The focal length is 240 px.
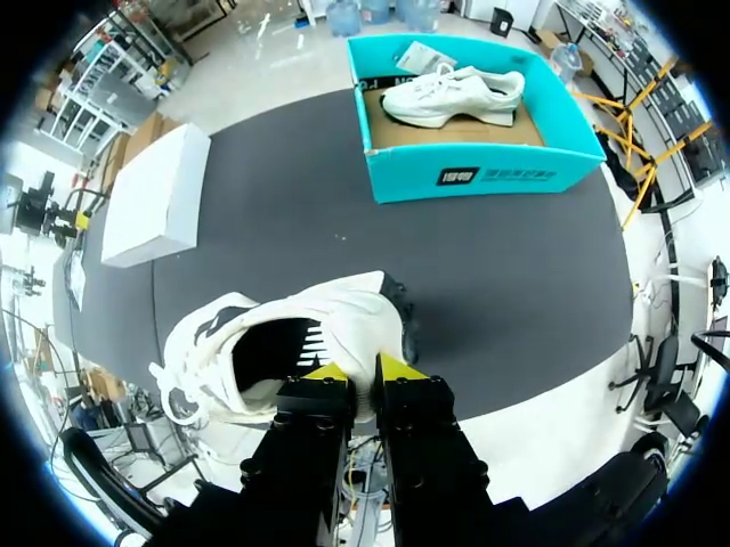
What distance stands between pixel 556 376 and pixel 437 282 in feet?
1.080

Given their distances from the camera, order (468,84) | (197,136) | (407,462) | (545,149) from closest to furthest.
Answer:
(407,462) → (545,149) → (468,84) → (197,136)

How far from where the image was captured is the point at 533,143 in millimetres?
375

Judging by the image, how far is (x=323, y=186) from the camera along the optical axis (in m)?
0.415

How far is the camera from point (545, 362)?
0.341 meters

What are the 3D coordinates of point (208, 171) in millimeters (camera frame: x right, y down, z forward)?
(-380, -233, 454)

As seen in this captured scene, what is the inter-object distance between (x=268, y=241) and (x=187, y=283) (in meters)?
0.231

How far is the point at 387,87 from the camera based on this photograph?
415 mm

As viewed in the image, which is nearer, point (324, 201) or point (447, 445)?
point (447, 445)

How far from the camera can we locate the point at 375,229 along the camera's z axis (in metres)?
0.396

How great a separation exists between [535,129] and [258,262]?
25.77 inches

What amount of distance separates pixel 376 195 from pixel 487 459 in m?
1.581

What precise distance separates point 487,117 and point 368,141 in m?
0.320

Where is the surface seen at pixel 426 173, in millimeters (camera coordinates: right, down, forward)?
(80, -129, 304)

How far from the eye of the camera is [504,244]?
1.220 ft

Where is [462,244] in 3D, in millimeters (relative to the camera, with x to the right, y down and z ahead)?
(159, -41, 380)

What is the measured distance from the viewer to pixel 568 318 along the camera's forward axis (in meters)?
0.344

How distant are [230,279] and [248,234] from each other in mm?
94

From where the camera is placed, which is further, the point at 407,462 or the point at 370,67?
the point at 370,67

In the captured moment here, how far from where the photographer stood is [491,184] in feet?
1.113

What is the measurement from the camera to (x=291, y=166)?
1.405 feet

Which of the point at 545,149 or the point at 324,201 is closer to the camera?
the point at 545,149

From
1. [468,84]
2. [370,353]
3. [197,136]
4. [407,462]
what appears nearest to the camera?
[407,462]
